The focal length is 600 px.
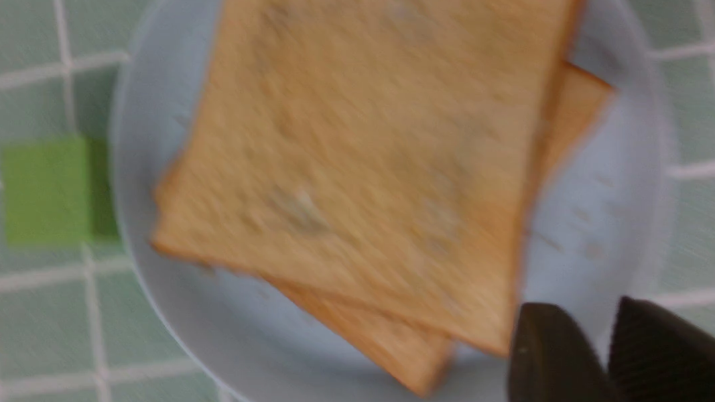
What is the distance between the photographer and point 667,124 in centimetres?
19.1

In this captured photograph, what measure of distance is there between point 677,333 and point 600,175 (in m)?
0.105

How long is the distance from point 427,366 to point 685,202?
0.101 metres

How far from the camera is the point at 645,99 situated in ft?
0.636

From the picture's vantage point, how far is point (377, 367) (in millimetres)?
206

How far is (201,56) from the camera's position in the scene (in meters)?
0.229

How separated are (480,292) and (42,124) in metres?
0.189

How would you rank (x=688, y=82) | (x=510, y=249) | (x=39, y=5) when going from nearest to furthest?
(x=510, y=249) < (x=688, y=82) < (x=39, y=5)

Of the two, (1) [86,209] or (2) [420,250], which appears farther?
(1) [86,209]

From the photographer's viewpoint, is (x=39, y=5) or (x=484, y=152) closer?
(x=484, y=152)

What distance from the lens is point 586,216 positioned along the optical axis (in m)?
0.201

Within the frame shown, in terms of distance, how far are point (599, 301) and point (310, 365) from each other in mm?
98

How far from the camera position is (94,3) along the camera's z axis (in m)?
0.252

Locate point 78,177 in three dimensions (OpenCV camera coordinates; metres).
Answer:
(-0.100, -0.009, 0.217)

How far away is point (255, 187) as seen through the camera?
203mm

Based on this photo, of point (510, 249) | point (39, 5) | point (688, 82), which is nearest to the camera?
point (510, 249)

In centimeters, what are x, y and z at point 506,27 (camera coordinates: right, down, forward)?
(4.6, -5.4, 18.7)

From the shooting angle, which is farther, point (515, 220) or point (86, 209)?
point (86, 209)

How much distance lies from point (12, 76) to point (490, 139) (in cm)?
20.2

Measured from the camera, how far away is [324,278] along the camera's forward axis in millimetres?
196

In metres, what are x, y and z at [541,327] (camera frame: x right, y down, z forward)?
(0.031, 0.022, 0.104)

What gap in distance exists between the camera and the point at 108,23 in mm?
249

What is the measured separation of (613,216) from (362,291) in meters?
0.085
